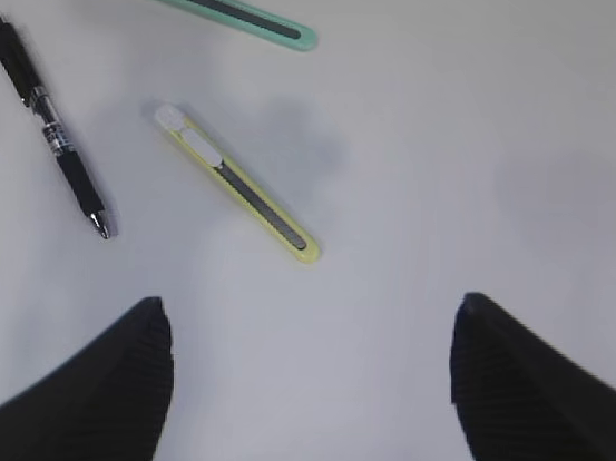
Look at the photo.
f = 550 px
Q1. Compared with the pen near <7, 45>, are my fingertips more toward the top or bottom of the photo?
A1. bottom

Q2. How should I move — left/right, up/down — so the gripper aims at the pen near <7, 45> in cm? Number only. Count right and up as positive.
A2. [-16.9, 2.1]

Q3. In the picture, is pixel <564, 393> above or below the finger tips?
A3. below

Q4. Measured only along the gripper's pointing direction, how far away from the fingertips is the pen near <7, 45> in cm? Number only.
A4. 22.9

